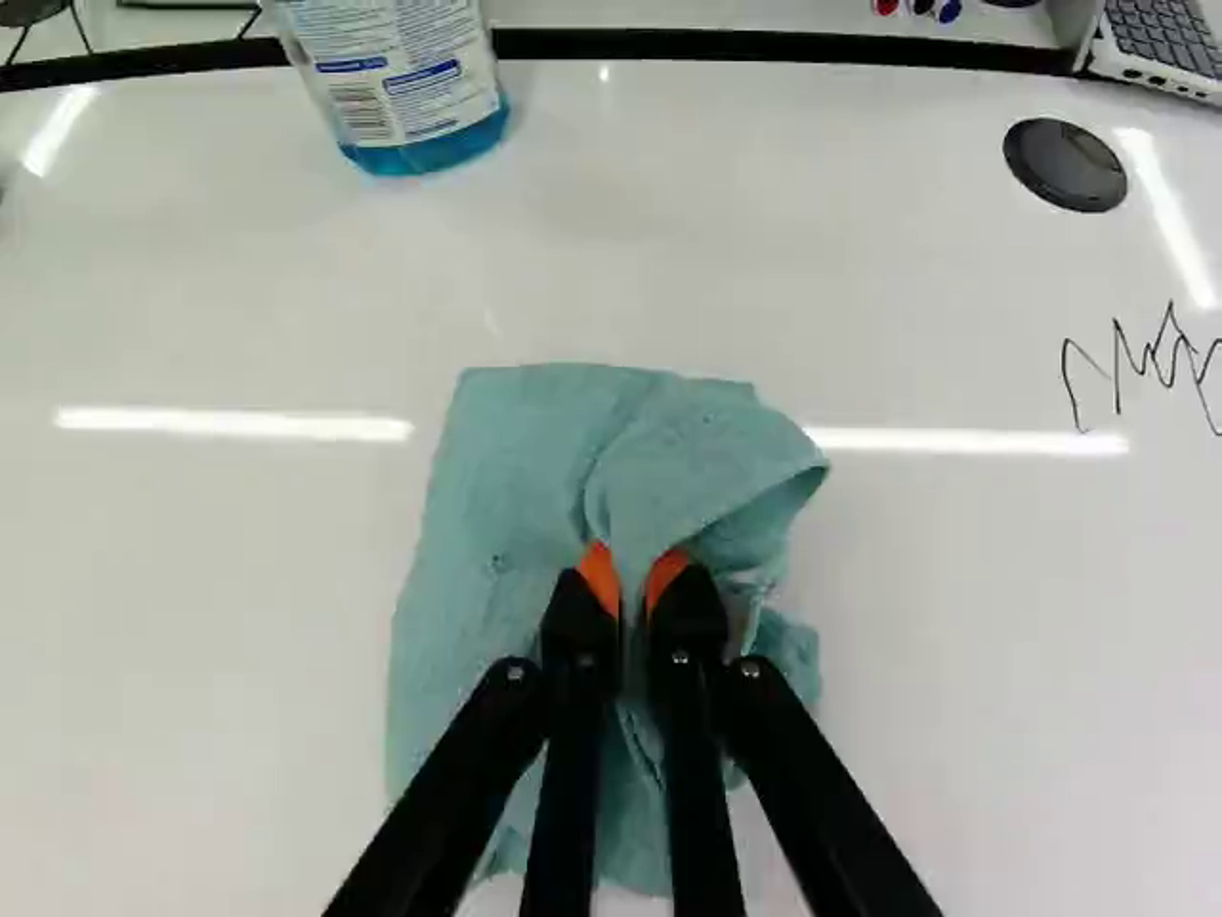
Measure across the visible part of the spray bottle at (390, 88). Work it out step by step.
Actual span ≈ 10.5 cm
Endpoints: (310, 88), (501, 88)
Span in pixels = 501 - 310 = 191 px
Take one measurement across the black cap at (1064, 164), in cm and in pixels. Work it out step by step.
Actual span ≈ 9.2 cm
Endpoints: (1005, 137), (1127, 193)
Span in pixels = sqrt((1127 - 1005)^2 + (193 - 137)^2) = 134 px
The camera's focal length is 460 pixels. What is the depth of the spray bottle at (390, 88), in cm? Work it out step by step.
Distance from the camera = focal length * actual span / span in pixels = 460 * 10.5 / 191 = 25.3 cm
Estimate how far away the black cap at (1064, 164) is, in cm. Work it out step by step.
Distance from the camera = focal length * actual span / span in pixels = 460 * 9.2 / 134 = 31.6 cm
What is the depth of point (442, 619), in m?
0.17
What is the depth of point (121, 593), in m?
0.21
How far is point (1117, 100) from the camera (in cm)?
33.3
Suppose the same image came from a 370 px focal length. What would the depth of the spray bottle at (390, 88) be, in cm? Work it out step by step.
Distance from the camera = focal length * actual span / span in pixels = 370 * 10.5 / 191 = 20.3 cm
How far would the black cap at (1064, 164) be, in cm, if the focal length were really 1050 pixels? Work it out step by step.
Distance from the camera = focal length * actual span / span in pixels = 1050 * 9.2 / 134 = 72.1 cm
